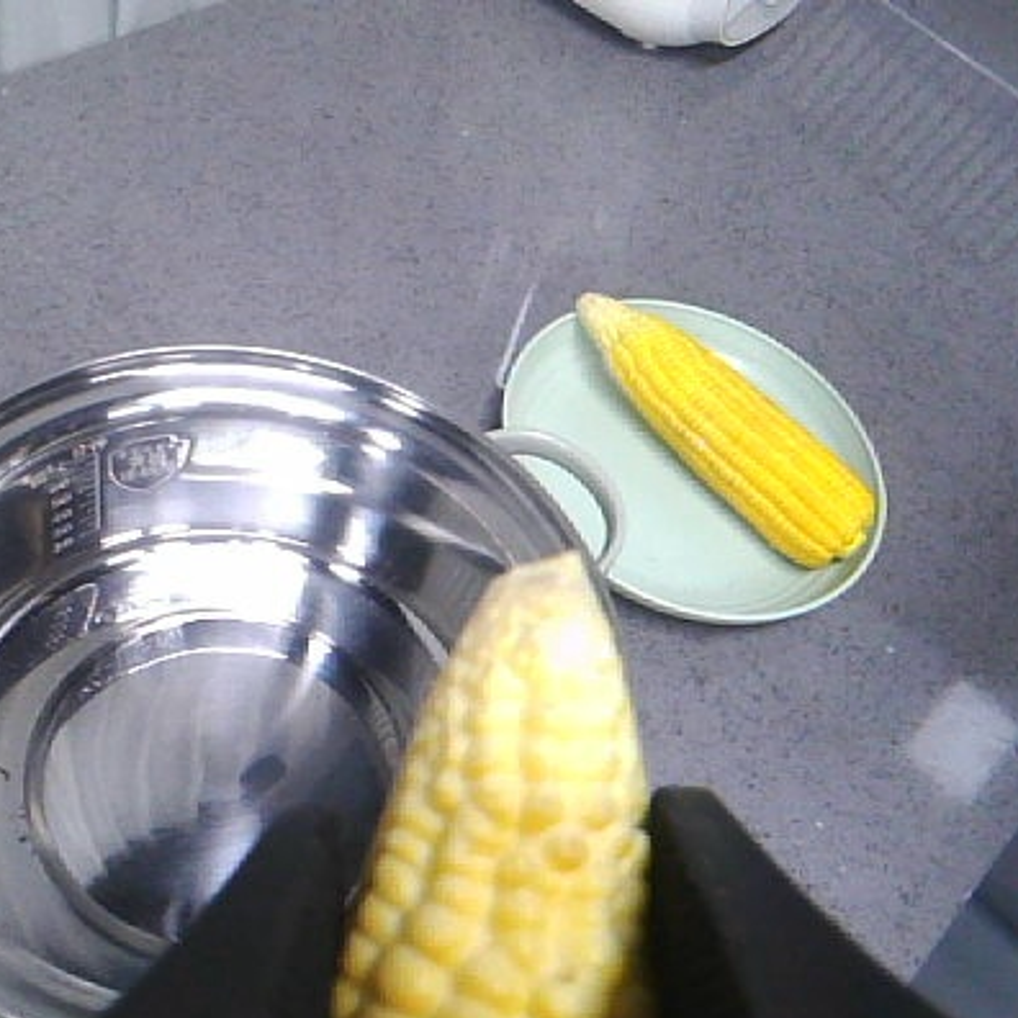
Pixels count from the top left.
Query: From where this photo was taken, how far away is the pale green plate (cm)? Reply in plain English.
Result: I'd say 60.5 centimeters.
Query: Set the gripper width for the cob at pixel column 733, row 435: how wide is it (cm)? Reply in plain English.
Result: Approximately 4.9 centimeters.
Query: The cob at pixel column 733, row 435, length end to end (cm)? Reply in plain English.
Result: close to 18.4 centimeters
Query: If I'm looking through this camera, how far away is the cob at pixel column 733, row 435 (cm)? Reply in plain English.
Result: About 60.4 centimeters.
